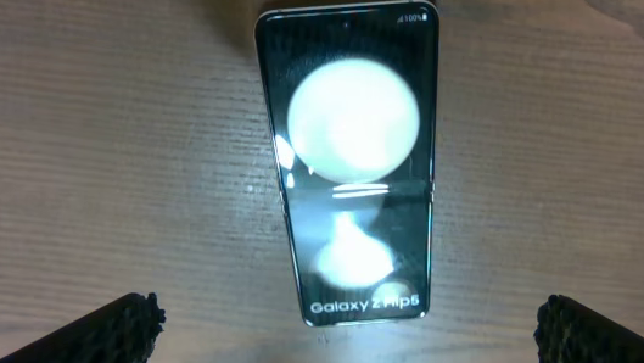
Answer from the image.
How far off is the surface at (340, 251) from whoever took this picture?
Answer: 196 mm
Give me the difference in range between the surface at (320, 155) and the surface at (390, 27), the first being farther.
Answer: 23 mm
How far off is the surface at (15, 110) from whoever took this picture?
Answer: 175 mm
